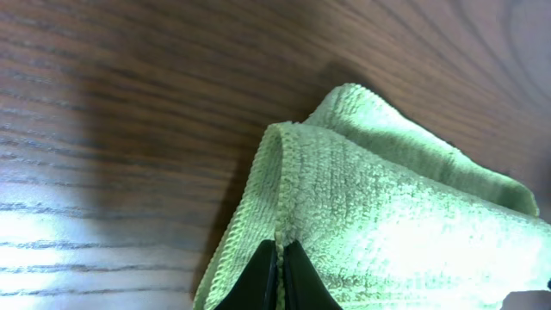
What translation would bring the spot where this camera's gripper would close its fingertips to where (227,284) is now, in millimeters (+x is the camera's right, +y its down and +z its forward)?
(-21, 23, 26)

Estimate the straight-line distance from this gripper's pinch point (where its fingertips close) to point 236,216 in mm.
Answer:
30

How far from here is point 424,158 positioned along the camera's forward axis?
183 millimetres

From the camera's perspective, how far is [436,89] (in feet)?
0.608

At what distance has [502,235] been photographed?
20.4 cm

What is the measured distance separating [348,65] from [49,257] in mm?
152

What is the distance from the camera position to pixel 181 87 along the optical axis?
0.356 ft

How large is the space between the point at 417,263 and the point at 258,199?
11.7 cm

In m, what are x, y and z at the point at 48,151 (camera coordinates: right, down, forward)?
(-0.077, -0.002, 0.092)

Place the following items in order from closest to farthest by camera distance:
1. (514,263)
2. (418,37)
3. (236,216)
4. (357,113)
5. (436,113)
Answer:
(236,216)
(357,113)
(418,37)
(436,113)
(514,263)

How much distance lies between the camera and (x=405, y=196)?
5.38 inches

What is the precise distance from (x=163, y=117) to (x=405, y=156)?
14.1 centimetres

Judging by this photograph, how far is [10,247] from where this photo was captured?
0.304 ft

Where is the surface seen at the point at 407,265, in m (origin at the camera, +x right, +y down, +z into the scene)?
(0.077, 0.065, 0.164)

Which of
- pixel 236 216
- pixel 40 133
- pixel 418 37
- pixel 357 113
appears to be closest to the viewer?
pixel 40 133

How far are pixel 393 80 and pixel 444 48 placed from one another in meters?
0.051

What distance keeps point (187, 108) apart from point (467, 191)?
0.714 ft

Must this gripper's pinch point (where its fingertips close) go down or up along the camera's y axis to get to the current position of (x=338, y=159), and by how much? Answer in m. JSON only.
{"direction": "up", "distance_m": 0.032}

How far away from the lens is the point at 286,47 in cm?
12.7

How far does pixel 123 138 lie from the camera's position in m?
0.102

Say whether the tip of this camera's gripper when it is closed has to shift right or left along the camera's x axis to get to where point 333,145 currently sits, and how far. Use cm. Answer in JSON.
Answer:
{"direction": "right", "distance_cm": 2.4}

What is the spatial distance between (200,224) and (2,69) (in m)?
0.085

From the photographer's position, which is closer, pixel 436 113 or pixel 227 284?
pixel 227 284

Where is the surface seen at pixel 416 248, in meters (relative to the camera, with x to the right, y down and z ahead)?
(0.079, 0.053, 0.159)

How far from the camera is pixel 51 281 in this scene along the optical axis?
0.330 ft

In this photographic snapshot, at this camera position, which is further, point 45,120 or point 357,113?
point 357,113

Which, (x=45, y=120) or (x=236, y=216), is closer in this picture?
(x=45, y=120)
